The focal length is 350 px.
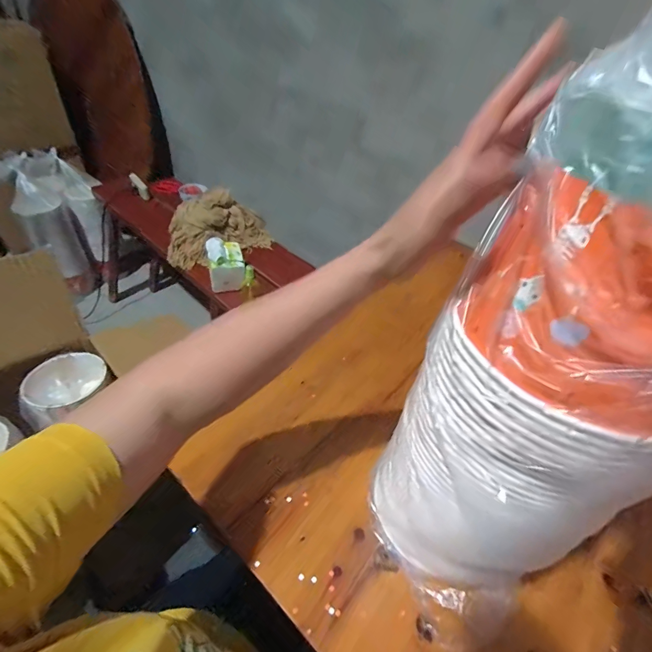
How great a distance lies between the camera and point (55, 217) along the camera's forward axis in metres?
1.39

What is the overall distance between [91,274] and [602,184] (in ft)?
6.33

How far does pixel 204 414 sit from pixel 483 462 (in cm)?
21.0

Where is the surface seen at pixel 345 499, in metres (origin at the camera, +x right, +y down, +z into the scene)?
(0.025, 0.219, 0.447)

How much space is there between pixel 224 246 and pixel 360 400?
66.0 cm

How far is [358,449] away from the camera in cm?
50.4

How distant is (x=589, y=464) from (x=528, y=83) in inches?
8.79

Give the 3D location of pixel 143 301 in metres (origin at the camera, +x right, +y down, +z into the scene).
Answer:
(-0.889, -0.119, 1.728)

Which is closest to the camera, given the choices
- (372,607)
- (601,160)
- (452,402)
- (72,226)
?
(601,160)

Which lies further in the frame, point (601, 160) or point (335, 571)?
point (335, 571)

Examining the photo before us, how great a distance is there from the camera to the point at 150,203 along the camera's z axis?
1.57 m

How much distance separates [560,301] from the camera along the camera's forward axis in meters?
0.17

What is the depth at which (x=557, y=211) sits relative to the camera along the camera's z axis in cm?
16.8

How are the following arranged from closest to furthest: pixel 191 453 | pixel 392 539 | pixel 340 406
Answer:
pixel 392 539 < pixel 191 453 < pixel 340 406

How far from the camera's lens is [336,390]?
0.57 metres

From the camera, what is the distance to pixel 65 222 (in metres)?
1.43

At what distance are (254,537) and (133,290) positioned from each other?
1.62m

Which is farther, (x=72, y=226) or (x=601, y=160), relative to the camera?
(x=72, y=226)

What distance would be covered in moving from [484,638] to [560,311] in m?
0.36

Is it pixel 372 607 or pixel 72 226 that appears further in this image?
pixel 72 226

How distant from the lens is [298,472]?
0.47 m

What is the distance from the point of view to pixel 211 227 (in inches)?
44.14

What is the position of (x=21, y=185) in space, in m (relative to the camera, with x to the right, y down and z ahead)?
(-1.162, -0.536, 1.351)
